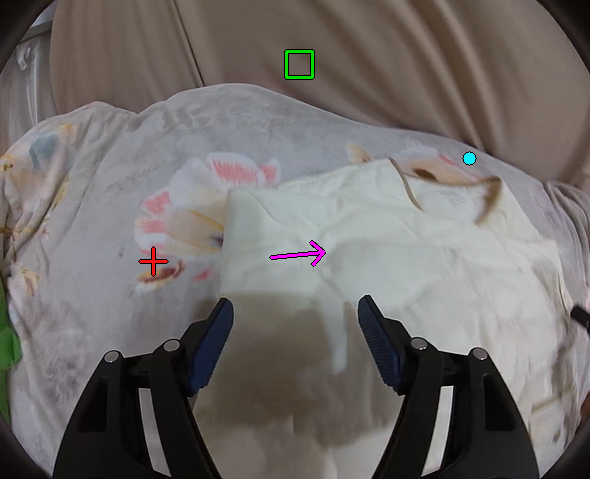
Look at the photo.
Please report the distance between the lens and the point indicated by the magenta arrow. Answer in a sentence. The distance from the camera to the point indicated by the magenta arrow is 16.0 centimeters.
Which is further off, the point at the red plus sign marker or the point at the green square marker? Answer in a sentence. Of the pair the point at the red plus sign marker and the point at the green square marker, the one farther out is the point at the green square marker.
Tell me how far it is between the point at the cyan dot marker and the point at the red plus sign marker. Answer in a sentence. As the crow flies, the point at the cyan dot marker to the point at the red plus sign marker is 52.5 centimeters.
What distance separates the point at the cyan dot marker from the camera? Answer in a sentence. The z-distance from the camera to the point at the cyan dot marker is 31.7 centimeters.
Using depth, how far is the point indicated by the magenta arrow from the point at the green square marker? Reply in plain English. Straight-line distance, the point indicated by the magenta arrow to the point at the green square marker: 33.1 centimeters.
